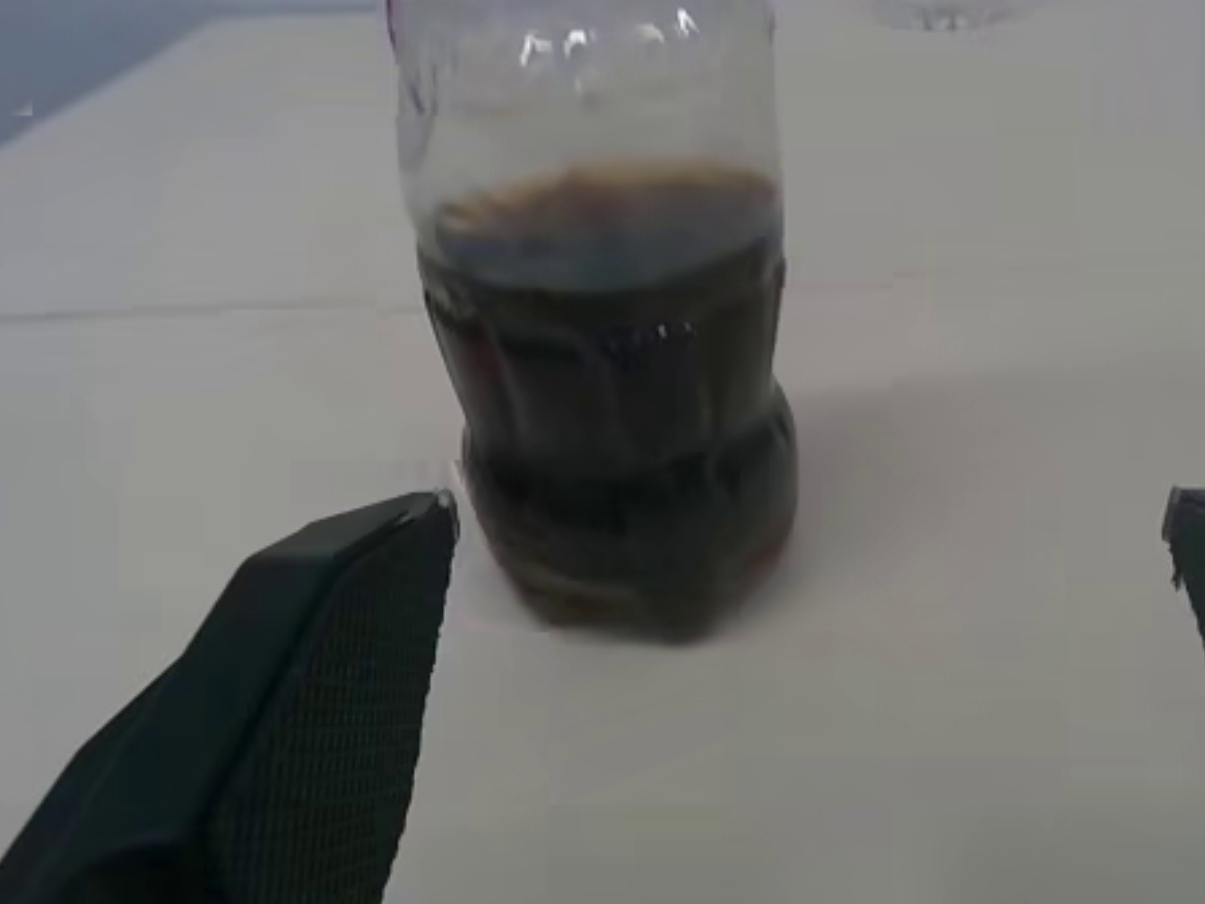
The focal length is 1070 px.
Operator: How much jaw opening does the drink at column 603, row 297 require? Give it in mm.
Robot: 56 mm
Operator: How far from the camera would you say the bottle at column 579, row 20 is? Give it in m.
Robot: 0.158 m
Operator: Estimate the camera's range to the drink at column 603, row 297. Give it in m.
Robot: 0.167 m
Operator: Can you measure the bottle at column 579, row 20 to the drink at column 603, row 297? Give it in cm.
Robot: 4.1 cm
